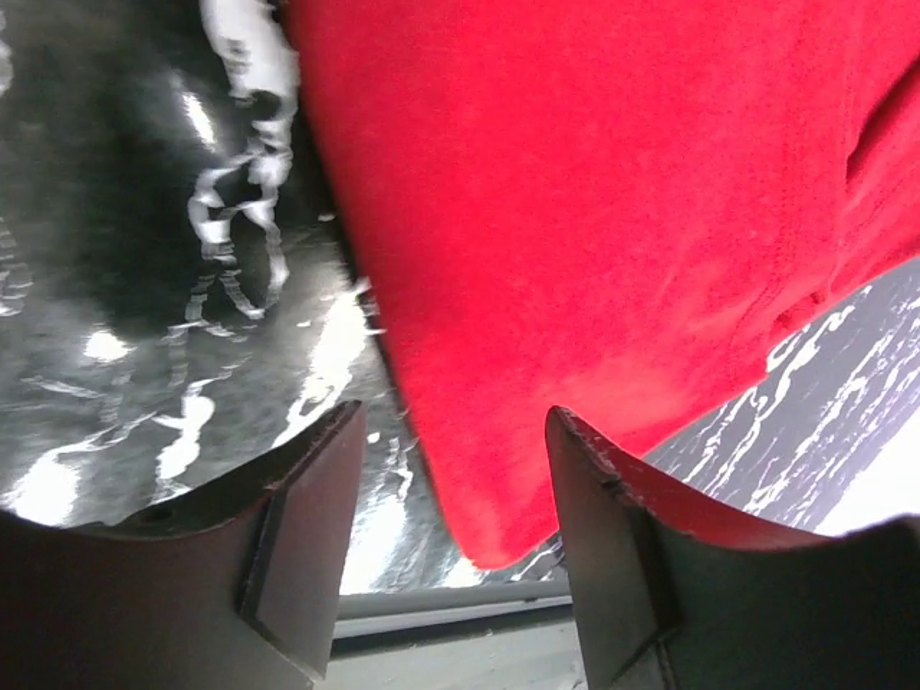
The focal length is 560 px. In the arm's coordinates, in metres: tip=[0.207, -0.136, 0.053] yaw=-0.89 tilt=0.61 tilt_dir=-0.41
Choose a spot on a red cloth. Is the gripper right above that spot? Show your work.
Red cloth: pixel (601, 197)
Where the gripper would land: (393, 354)
Error right in the picture ≈ 0.072 m
Error up in the picture ≈ 0.041 m
Picture right, in the arm's axes = (cos(yaw), sin(yaw)) = (cos(-0.89), sin(-0.89)) = (0.629, -0.777)
Picture up, in the arm's axes = (-sin(yaw), cos(yaw)) = (0.777, 0.629)
Move = error right × picture right + error up × picture up = 0.072 × (0.629, -0.777) + 0.041 × (0.777, 0.629) = (0.077, -0.030) m
New position = tip + move = (0.207, -0.136) + (0.077, -0.030) = (0.284, -0.166) m
Length of the move = √(0.077² + (-0.030)²) = 0.083 m
Lined up (within 0.02 m)? 0.083 ≥ 0.02, so no
